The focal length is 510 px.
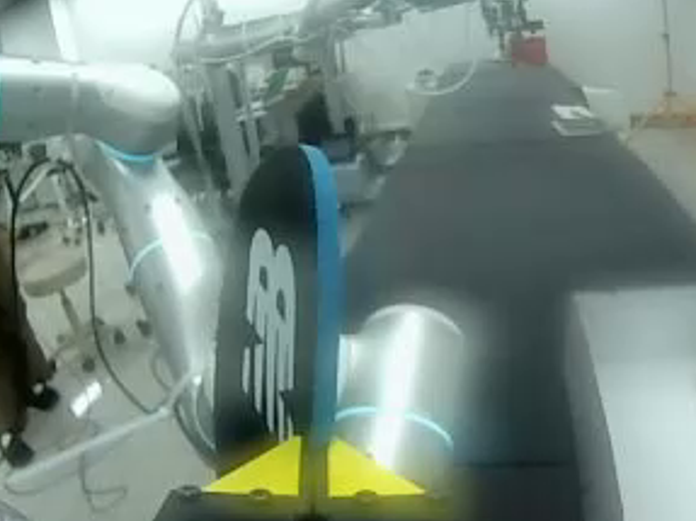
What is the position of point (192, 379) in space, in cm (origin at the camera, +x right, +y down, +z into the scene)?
(-13.9, 10.8, 43.9)

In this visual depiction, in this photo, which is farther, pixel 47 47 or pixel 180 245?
pixel 47 47

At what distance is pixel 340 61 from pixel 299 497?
3960 millimetres

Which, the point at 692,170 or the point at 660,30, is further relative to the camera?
the point at 660,30

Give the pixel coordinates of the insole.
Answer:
(277,306)

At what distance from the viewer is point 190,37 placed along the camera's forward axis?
5.439 ft

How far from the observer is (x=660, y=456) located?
0.408 meters

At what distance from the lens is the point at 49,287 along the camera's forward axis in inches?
77.66

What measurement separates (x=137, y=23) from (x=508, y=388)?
16.600 ft

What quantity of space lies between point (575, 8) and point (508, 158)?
10.377 feet

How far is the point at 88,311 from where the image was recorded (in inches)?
99.46

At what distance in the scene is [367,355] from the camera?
0.404 m

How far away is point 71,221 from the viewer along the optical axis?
165.14 inches

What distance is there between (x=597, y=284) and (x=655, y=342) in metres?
0.203

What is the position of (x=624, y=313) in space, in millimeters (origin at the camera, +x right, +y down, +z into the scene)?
(310, 60, 513)

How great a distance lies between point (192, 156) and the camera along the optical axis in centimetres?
203.8

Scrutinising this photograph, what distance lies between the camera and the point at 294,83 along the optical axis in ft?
12.578

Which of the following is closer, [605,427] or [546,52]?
[605,427]
